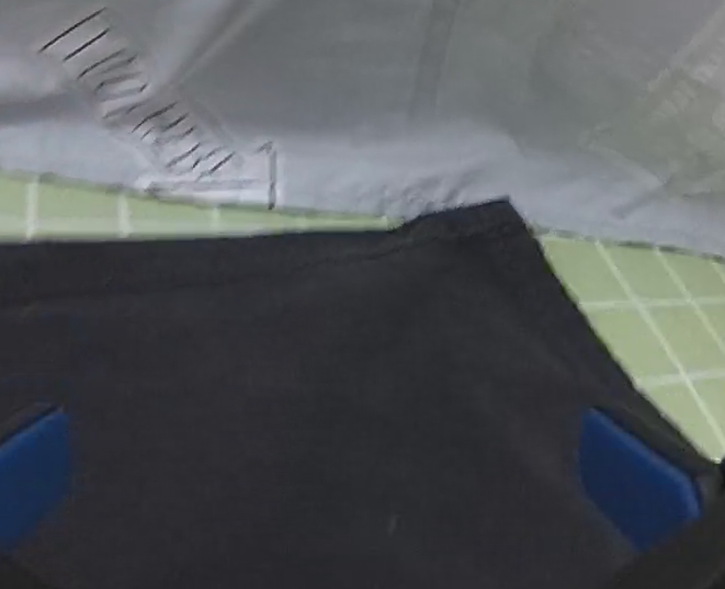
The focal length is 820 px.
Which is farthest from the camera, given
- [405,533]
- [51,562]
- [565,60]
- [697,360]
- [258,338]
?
[565,60]

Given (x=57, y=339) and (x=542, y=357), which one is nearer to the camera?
(x=57, y=339)

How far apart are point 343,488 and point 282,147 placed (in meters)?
0.165

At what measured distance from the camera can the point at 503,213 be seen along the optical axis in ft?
1.067

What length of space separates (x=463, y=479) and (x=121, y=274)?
11.9cm

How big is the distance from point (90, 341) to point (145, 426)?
31 mm

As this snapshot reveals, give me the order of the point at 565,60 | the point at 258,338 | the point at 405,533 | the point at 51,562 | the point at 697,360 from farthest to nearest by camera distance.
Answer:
1. the point at 565,60
2. the point at 697,360
3. the point at 258,338
4. the point at 405,533
5. the point at 51,562

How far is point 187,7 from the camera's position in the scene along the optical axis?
12.28 inches

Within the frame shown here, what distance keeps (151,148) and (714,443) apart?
0.239m

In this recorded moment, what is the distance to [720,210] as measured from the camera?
39.5cm

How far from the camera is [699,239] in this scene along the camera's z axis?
36.9 centimetres

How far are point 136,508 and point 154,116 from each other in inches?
7.35

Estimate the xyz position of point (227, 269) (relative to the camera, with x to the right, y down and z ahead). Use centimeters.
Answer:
(-4.3, -0.8, 25.6)

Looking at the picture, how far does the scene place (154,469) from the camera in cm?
19.9

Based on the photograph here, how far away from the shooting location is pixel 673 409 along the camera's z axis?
0.910ft

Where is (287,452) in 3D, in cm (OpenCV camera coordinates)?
(-2.0, 4.3, 21.5)

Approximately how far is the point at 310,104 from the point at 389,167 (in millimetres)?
45

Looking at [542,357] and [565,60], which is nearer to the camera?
[542,357]

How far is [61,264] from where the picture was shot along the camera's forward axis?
9.35 inches

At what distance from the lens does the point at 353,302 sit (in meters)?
0.262

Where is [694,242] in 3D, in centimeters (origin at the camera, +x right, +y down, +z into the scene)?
(15.9, -2.2, 36.5)

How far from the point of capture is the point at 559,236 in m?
0.337

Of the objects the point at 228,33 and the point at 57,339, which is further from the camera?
the point at 228,33
